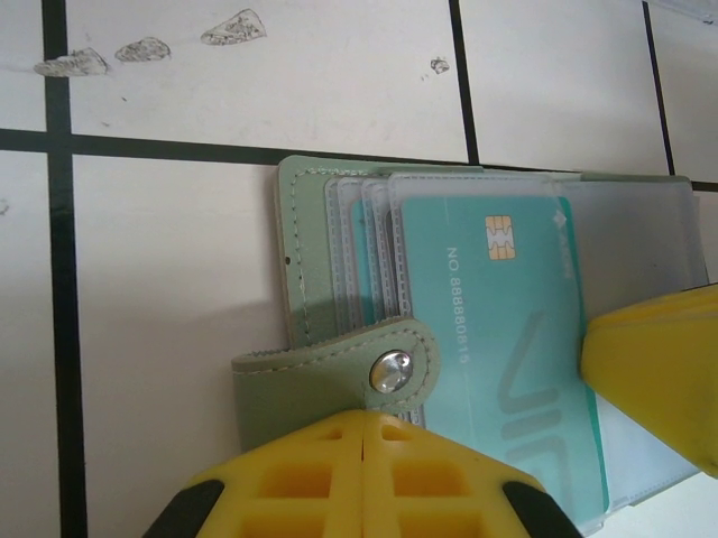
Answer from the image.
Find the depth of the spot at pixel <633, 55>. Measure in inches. 6.6 in
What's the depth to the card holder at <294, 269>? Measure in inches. 3.8 in
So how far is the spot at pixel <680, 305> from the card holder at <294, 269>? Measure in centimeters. 9.2 cm
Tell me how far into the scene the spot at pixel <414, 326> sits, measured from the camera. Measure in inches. 3.6 in
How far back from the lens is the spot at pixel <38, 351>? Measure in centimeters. 7.7 cm
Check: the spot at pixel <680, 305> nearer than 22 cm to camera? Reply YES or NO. YES
